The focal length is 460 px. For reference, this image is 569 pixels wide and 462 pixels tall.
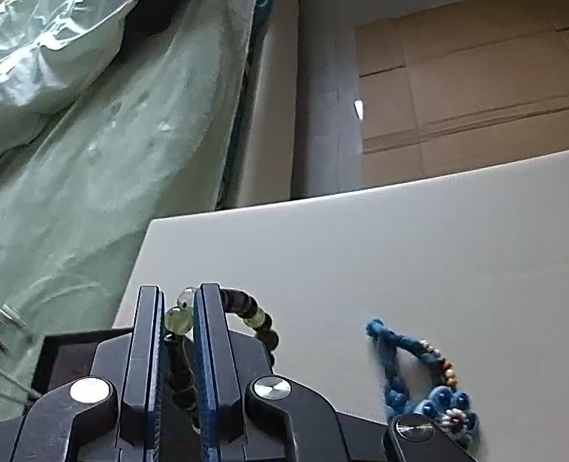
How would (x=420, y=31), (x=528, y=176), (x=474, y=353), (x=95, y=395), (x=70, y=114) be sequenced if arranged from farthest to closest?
(x=420, y=31) > (x=70, y=114) > (x=528, y=176) > (x=474, y=353) > (x=95, y=395)

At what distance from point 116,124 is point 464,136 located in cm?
66.8

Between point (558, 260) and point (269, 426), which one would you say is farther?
point (558, 260)

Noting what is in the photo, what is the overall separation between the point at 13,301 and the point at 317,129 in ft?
2.639

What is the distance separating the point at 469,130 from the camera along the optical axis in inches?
34.55

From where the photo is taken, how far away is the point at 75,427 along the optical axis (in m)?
0.068

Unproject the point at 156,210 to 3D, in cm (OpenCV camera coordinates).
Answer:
(-12.4, -1.9, 43.7)

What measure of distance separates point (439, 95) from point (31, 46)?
2.738 ft

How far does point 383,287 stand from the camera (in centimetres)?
28.1

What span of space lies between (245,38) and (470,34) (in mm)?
631

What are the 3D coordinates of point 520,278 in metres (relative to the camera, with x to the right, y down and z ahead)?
(0.140, 0.030, 0.245)

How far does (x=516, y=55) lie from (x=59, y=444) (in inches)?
44.42

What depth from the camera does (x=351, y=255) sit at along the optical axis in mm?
304

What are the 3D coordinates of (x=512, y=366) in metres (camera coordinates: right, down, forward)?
(0.125, 0.073, 0.221)

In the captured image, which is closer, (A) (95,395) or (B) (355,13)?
(A) (95,395)

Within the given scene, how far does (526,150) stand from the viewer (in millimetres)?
793

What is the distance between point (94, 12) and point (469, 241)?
0.665m

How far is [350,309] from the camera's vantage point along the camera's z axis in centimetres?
28.1

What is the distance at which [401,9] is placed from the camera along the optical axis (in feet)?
3.931

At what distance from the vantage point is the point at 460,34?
3.432 ft

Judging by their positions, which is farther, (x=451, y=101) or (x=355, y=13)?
(x=355, y=13)

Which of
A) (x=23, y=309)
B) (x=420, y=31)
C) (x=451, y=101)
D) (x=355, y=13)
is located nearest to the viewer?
(x=23, y=309)

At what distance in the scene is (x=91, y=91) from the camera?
2.057 ft
